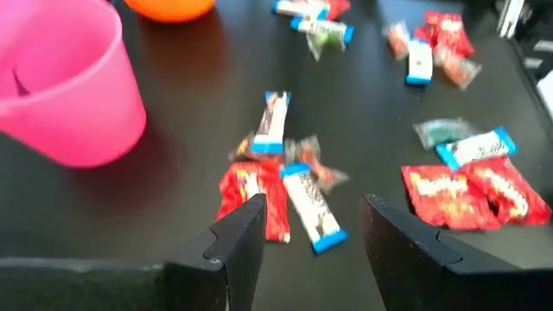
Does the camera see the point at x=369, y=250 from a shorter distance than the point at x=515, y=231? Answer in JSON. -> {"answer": true}
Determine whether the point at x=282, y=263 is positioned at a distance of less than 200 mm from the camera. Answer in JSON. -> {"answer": false}
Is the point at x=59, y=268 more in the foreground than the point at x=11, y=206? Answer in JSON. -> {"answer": true}
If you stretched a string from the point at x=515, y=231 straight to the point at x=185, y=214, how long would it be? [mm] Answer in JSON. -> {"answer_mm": 340}
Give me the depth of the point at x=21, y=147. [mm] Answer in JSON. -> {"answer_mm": 305}
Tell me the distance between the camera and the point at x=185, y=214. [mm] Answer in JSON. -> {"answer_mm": 276}
